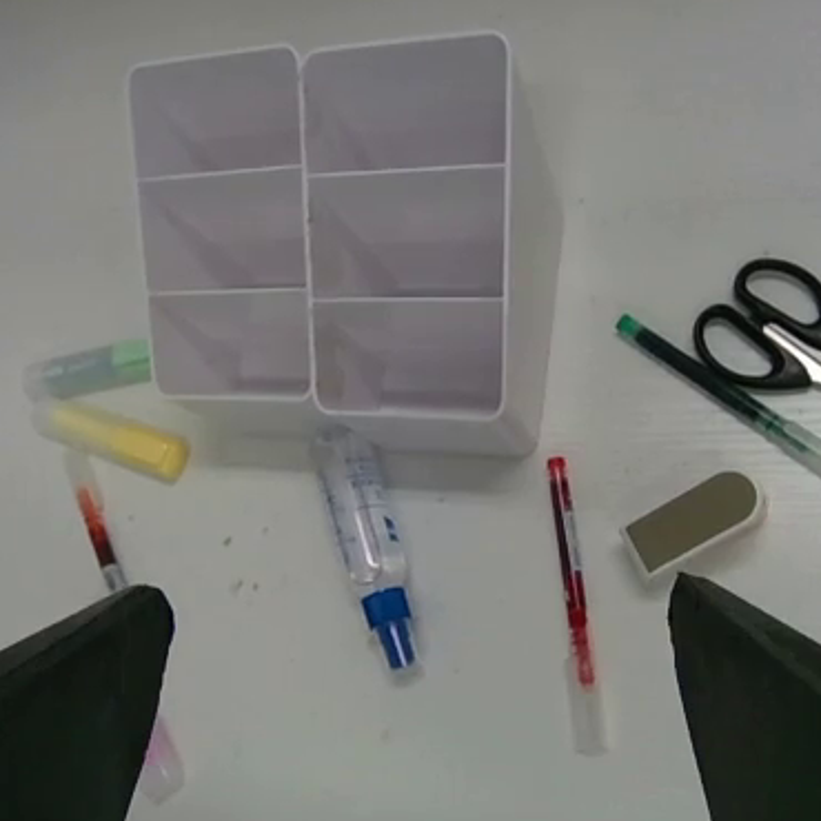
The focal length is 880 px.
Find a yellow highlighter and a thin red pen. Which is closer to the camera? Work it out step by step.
Yellow highlighter: pixel (96, 431), depth ≈ 52.8 cm
Thin red pen: pixel (589, 726), depth ≈ 41.2 cm
Compare the depths: 41.2 < 52.8
Closer: thin red pen
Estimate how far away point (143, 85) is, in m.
0.420
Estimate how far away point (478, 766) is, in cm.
42.4
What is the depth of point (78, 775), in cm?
11.3
